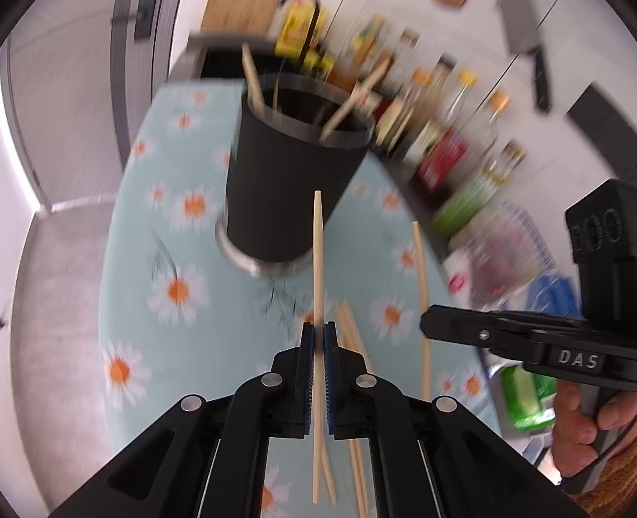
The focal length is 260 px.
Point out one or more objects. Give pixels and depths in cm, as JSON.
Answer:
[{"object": "cloth", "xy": [172, 320], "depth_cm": 20.6}, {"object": "cup", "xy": [294, 186], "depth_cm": 17.7}, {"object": "chopstick", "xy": [317, 253], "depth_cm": 13.4}]

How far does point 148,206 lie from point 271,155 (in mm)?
196

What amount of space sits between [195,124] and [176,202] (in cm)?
18.4

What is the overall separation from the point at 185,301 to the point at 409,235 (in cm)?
32.0

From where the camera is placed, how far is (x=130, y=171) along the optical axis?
269mm

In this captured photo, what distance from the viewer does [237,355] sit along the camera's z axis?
213 millimetres

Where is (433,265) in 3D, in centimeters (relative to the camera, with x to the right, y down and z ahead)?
(17.4, 0.9, 36.3)

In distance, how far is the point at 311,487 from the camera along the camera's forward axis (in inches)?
6.44

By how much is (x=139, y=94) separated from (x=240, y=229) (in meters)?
1.084

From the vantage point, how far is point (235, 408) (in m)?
0.064

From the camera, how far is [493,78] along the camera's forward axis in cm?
29.7

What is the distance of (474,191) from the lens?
13.53 inches

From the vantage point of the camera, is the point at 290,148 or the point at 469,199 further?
the point at 469,199

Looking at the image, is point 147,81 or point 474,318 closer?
point 474,318

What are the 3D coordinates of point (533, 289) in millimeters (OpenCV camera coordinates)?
(292, 39, 259)

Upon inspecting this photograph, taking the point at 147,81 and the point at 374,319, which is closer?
the point at 374,319

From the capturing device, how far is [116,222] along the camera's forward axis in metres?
0.229

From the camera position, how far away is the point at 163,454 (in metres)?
0.047
